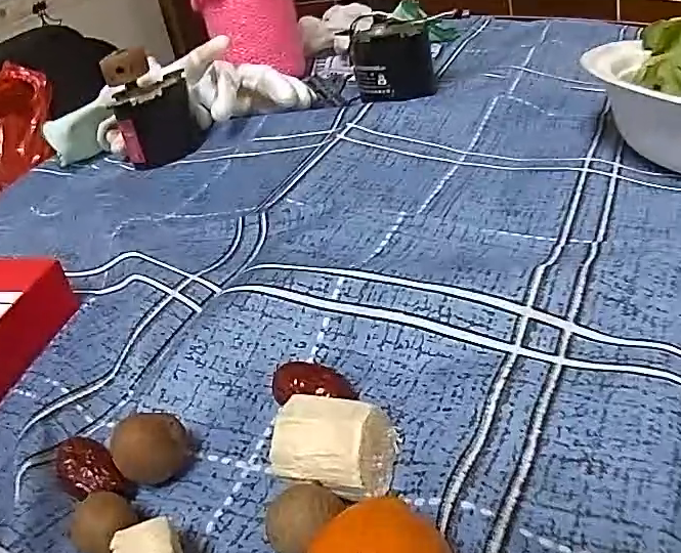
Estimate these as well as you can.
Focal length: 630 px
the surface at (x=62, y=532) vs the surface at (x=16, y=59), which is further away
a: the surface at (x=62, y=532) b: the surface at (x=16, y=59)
b: the surface at (x=16, y=59)
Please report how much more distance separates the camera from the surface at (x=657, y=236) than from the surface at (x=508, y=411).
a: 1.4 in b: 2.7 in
b: 2.7 in
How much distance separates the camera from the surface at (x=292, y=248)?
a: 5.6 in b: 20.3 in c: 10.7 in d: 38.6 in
c: 10.7 in
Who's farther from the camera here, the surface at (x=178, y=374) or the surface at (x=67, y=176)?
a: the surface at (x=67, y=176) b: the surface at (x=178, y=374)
a: the surface at (x=67, y=176)
